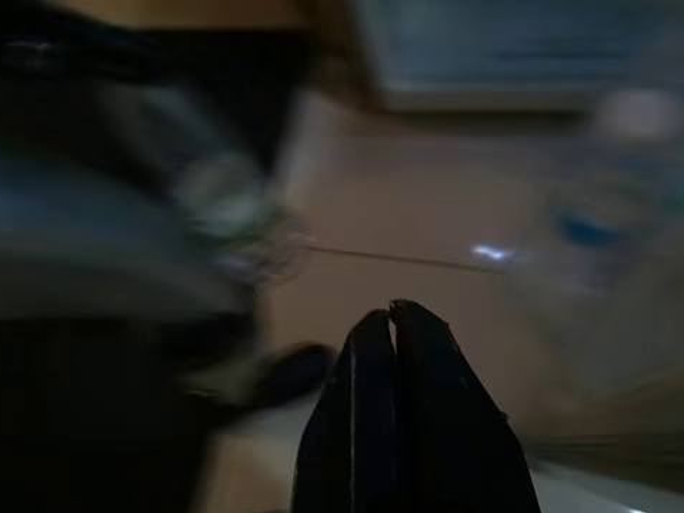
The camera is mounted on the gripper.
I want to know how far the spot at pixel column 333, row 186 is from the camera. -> 86.7 cm
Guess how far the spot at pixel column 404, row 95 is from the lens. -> 82.5 cm
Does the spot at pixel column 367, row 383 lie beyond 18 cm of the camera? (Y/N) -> N
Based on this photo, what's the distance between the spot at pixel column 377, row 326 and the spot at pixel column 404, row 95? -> 77.6 cm
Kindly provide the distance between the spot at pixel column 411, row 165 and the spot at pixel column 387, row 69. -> 14.7 cm
